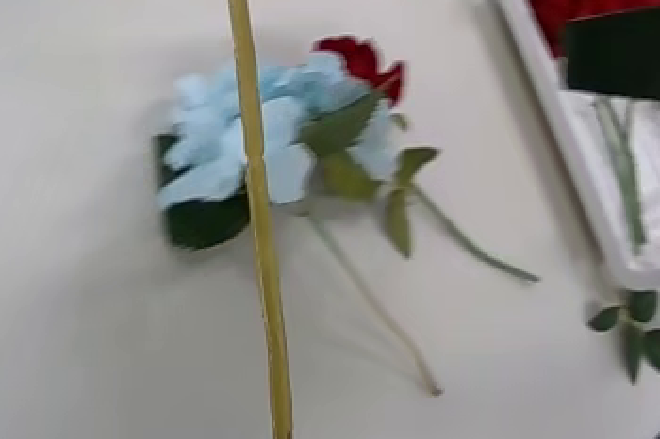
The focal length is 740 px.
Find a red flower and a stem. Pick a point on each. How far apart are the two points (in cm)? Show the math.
Red flower: at (361, 61), depth ≈ 56.9 cm
Stem: at (321, 228), depth ≈ 57.3 cm
Offset in the image plane ≈ 13.3 cm
Depth offset = 57.3 - 56.9 = 0.4 cm
Distance = √(offset in the image plane² + depth offset²) = √(13.3² + 0.4²) = 13.3 cm
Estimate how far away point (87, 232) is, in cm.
46.9
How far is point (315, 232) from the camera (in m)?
0.568
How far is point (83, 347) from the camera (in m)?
0.445
